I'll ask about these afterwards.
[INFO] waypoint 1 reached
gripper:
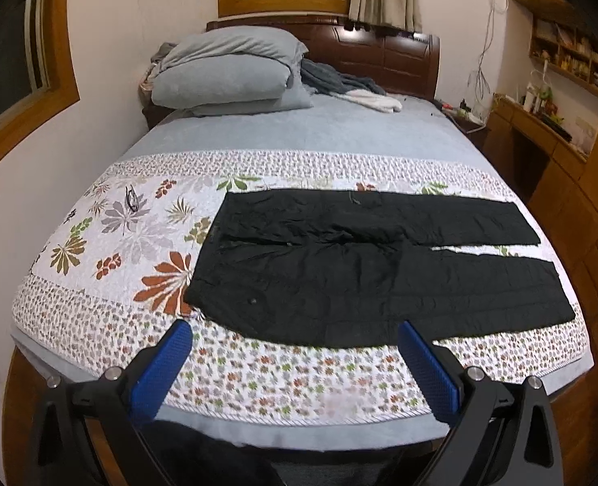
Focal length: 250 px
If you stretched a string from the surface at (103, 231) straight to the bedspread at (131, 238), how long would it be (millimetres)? Approx. 118 mm
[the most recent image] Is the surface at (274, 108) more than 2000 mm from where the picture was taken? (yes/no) No
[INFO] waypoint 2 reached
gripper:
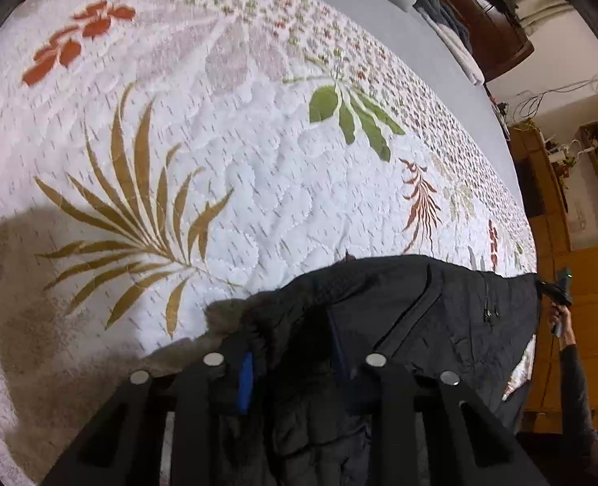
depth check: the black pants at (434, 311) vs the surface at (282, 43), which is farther The black pants at (434, 311)
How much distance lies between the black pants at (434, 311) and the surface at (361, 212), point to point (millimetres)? Approx. 96 mm
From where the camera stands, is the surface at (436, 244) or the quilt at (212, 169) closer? The quilt at (212, 169)
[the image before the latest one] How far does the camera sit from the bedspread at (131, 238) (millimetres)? Approx. 509 mm
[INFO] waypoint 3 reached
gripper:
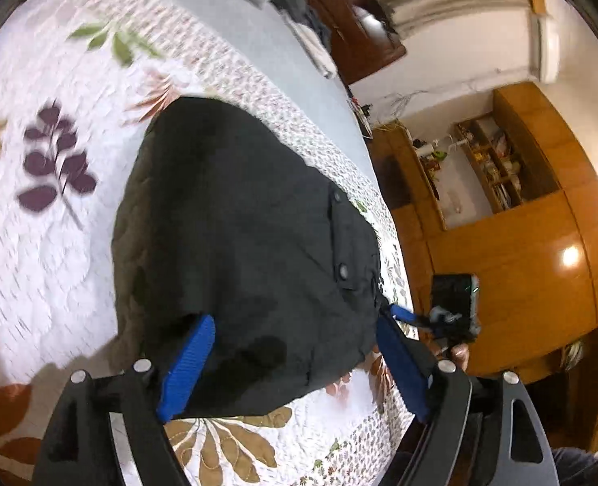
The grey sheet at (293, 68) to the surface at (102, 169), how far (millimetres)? Approx. 829 mm
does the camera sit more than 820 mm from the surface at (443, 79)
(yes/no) Yes
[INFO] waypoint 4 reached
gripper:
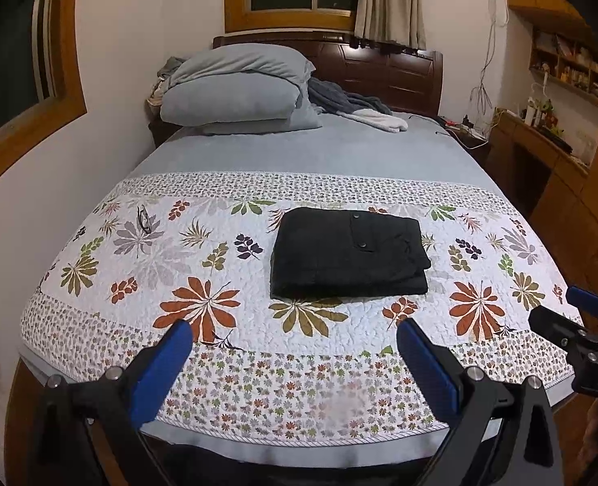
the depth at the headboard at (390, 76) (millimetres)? Approx. 1518 mm
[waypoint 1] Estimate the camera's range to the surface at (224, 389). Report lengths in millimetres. Approx. 310 mm
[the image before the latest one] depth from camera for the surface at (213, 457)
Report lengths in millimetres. Approx. 135 mm
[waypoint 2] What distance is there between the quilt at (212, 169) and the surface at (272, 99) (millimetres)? Approx. 55 mm
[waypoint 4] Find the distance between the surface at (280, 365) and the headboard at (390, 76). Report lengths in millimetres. Approx. 2019 mm
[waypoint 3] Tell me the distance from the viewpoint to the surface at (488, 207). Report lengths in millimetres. Approx. 1918 mm
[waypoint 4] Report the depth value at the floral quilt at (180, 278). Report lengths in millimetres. Approx. 555 mm
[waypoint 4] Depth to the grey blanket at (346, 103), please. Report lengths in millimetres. Approx. 1364 mm
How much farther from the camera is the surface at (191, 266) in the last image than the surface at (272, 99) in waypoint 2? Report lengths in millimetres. 463 mm
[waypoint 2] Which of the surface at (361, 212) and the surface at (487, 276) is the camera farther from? The surface at (487, 276)
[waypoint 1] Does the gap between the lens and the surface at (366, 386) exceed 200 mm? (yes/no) Yes
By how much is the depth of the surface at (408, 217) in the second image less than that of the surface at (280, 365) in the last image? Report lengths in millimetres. 220 mm
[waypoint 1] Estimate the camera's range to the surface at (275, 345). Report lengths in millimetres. Approx. 365 mm
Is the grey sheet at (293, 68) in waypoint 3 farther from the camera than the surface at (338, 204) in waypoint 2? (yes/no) Yes
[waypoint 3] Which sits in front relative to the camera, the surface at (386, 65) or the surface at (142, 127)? The surface at (142, 127)
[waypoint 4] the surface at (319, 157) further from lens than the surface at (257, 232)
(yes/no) Yes
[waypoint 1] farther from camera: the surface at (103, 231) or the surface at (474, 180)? The surface at (474, 180)
